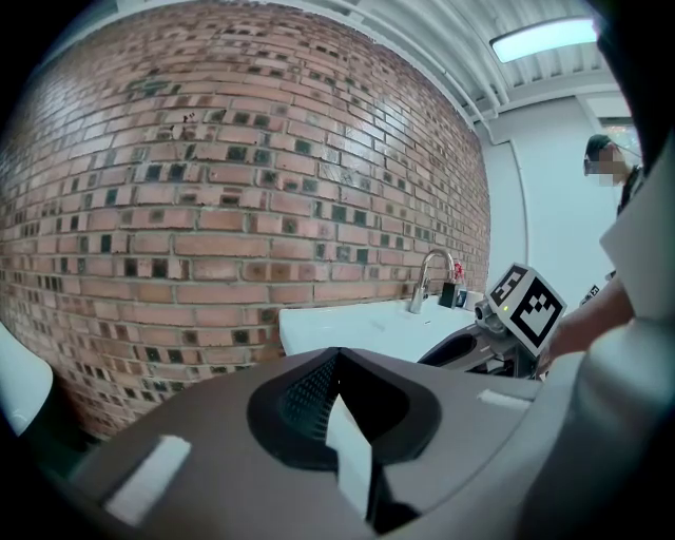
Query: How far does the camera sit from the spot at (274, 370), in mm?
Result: Its depth is about 69 mm.
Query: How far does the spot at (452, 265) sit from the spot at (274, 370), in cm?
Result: Roughly 56.1 cm.
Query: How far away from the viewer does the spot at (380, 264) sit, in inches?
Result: Close to 22.2 in.
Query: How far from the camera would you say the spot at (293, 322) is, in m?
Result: The camera is 0.396 m from the spot at (293, 322).
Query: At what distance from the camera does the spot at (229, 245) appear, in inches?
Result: Roughly 13.6 in.
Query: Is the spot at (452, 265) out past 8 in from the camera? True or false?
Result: true
